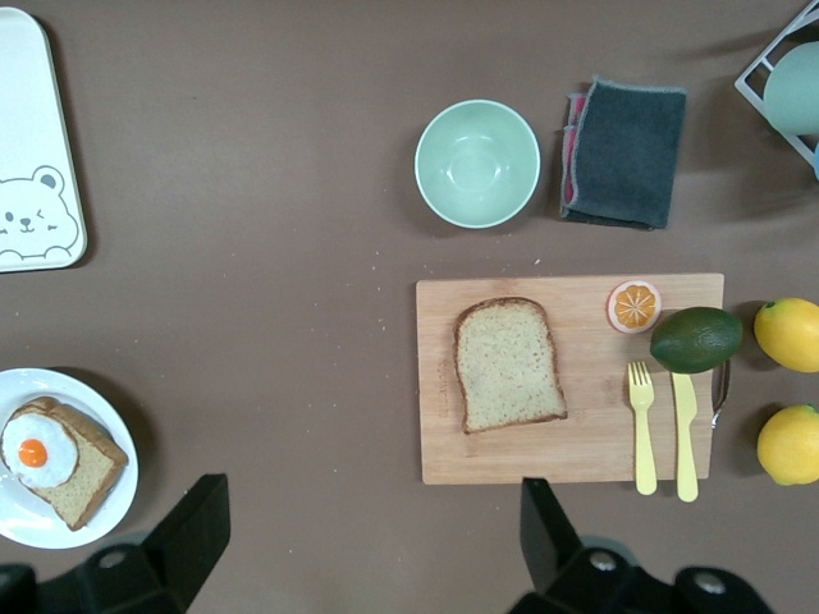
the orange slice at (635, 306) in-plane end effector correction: 25.2 cm right and 2.0 cm up.
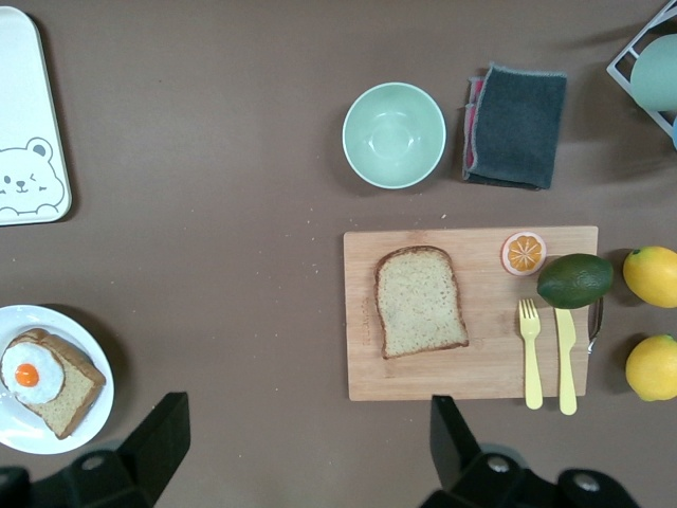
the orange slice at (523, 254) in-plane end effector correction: 24.9 cm right and 1.9 cm up.
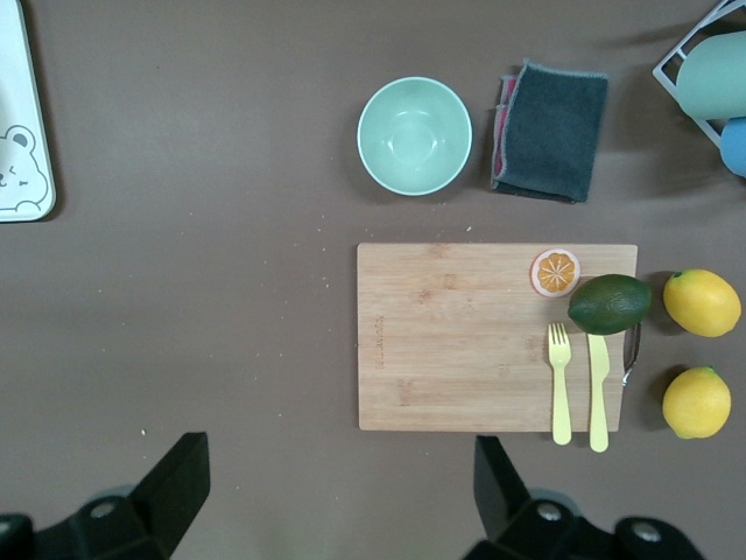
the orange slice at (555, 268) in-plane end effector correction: 22.4 cm right and 3.3 cm up.
